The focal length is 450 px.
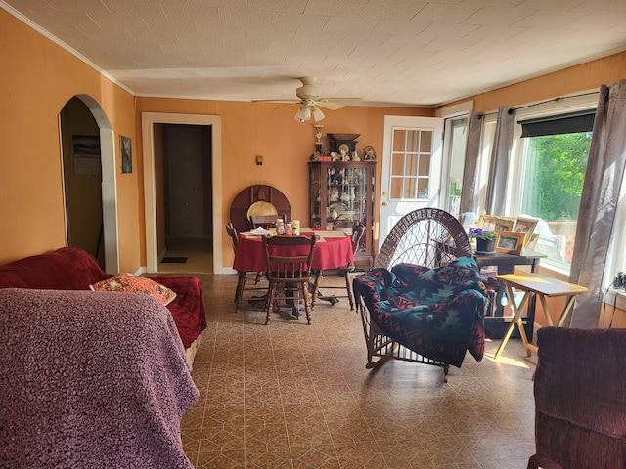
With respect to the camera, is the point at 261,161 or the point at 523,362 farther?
the point at 261,161

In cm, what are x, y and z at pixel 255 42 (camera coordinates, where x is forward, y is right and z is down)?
(326, -41, -139)

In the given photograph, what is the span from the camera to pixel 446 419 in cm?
267

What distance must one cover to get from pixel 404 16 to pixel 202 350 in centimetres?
280

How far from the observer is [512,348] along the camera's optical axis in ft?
12.4

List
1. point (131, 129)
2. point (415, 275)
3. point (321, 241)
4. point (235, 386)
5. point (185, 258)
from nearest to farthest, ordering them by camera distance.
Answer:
point (235, 386) < point (415, 275) < point (321, 241) < point (131, 129) < point (185, 258)

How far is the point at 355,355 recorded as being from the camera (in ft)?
11.6

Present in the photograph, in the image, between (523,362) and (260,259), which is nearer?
(523,362)

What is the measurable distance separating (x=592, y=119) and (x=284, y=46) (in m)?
2.52

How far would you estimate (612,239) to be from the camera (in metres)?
3.30

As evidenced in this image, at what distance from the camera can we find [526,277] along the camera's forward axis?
145 inches

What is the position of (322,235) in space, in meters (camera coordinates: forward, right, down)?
(4.73, 0.10, 0.02)

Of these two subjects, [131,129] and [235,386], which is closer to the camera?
[235,386]

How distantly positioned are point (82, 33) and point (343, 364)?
3041 mm

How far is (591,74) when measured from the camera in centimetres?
359

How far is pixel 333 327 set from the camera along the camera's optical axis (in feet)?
13.6

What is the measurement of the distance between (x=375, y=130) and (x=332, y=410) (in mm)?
4498

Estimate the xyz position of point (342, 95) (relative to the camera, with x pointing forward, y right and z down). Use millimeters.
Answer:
(5715, 378, -1768)

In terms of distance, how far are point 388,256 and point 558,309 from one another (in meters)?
1.56

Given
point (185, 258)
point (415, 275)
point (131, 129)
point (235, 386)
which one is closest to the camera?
point (235, 386)

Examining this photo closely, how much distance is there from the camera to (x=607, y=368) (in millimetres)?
1466

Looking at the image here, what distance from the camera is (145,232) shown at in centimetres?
602

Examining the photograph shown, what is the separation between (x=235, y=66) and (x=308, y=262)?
1891 millimetres
